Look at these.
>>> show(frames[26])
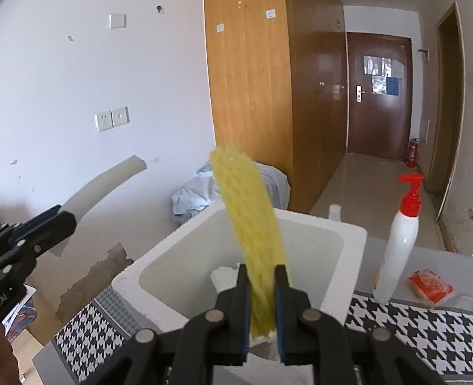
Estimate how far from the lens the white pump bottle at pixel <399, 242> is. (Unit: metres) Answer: The camera is 0.23 m from the white pump bottle at pixel <399, 242>.
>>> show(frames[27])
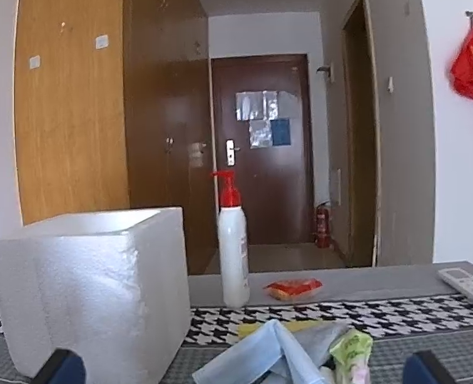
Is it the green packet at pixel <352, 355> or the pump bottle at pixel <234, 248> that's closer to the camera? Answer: The nearer one is the green packet.
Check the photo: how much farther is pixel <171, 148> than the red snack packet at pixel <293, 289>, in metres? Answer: Roughly 1.82 m.
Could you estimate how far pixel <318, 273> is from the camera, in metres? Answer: Depth: 0.67 m.
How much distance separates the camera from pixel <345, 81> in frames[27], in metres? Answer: Close to 2.93 m.
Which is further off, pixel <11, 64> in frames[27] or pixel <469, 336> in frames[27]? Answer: It's pixel <11, 64> in frames[27].
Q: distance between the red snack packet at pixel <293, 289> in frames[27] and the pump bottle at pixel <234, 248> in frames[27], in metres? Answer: 0.11 m or so.
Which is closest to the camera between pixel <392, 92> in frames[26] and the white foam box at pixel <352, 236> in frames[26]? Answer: Closer: the white foam box at pixel <352, 236> in frames[26]
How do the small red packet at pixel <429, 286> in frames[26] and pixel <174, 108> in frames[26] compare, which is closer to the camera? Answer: Closer: the small red packet at pixel <429, 286> in frames[26]
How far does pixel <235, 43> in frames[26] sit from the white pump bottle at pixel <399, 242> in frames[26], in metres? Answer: They're about 1.44 m apart.
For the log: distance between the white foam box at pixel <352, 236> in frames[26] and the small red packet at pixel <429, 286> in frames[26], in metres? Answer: ~0.23 m
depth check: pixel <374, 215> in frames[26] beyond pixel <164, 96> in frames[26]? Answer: yes
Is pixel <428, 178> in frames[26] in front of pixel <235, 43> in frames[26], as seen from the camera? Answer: no
